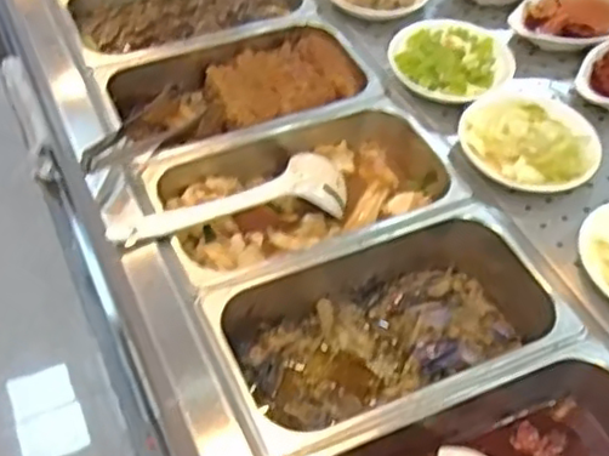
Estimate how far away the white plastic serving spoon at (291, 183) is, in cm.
80.7
